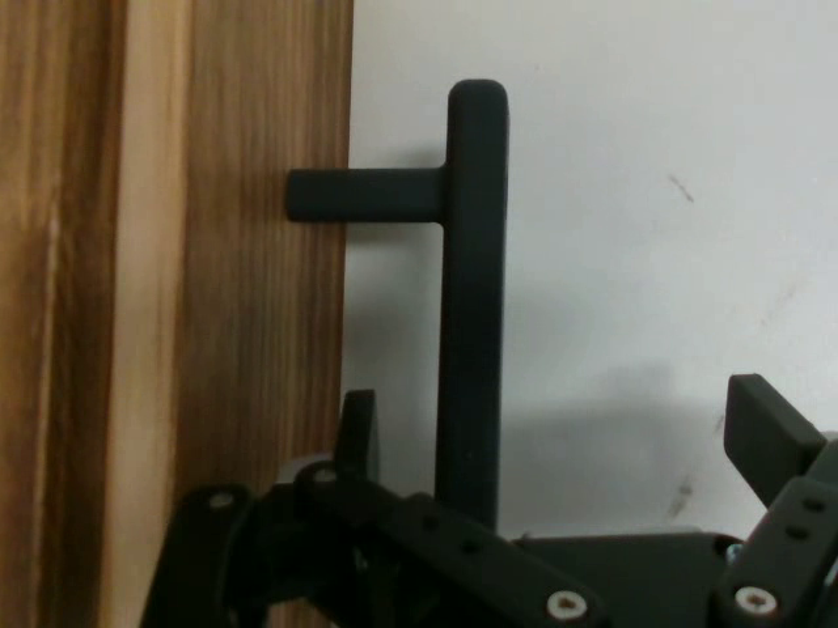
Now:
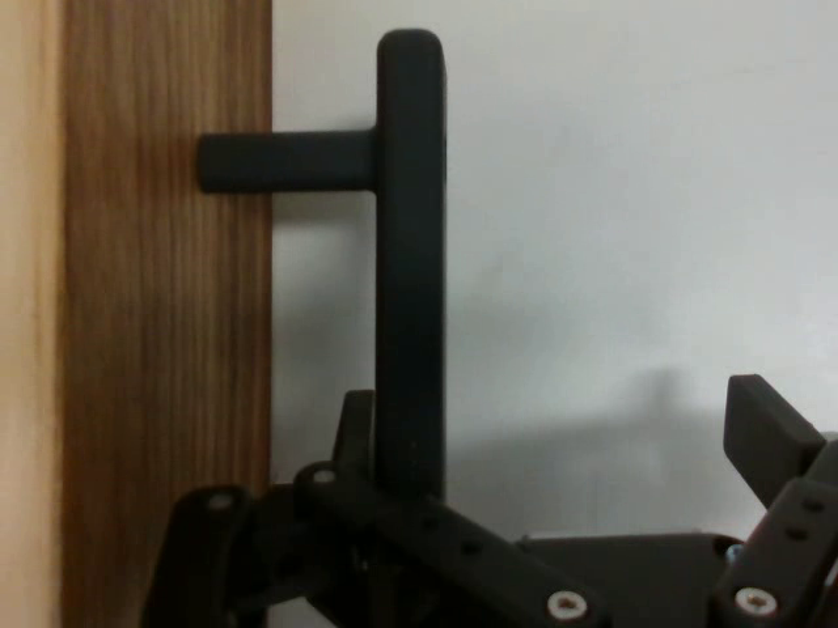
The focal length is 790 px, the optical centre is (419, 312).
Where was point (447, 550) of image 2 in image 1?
on the gripper
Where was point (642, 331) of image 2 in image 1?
out of view
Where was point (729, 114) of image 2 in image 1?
out of view
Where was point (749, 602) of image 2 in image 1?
on the gripper
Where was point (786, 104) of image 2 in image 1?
out of view
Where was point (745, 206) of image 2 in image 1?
out of view
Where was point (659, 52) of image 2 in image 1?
out of view
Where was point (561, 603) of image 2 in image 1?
on the gripper
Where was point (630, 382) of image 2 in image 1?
out of view
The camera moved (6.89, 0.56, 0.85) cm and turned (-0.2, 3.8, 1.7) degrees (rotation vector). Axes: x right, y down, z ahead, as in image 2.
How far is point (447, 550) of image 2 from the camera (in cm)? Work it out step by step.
Match in image 1: it moves with the camera, so can't triangulate
Estimated depth ≈ 10.7 cm
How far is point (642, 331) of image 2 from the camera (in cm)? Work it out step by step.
Match in image 1: out of view, so can't triangulate
Estimated depth ≈ 22.1 cm
